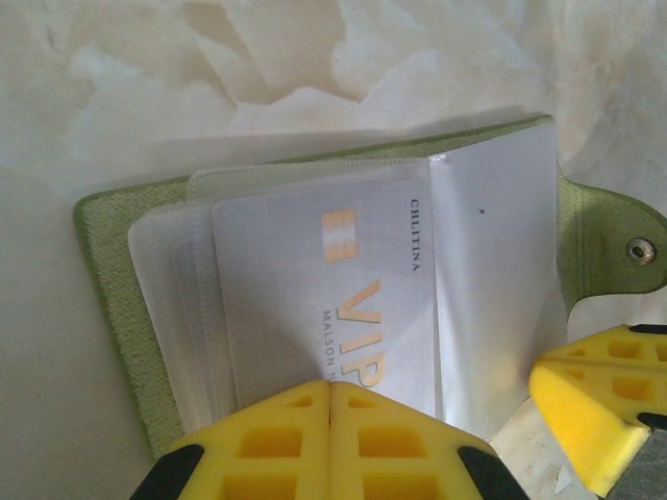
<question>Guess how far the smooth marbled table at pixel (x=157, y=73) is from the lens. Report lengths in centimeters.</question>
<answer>Approx. 7.9 centimeters</answer>
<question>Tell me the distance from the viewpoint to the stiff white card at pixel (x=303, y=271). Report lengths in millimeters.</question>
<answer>Approx. 90 millimeters</answer>
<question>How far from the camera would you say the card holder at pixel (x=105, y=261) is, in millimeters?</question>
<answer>Approx. 77 millimeters</answer>
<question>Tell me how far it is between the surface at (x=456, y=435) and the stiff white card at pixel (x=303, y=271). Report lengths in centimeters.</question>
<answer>Approx. 4.4 centimeters</answer>
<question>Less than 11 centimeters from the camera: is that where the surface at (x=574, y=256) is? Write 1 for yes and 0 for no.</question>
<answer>0</answer>
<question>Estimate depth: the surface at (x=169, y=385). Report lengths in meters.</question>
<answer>Approx. 0.085 meters</answer>
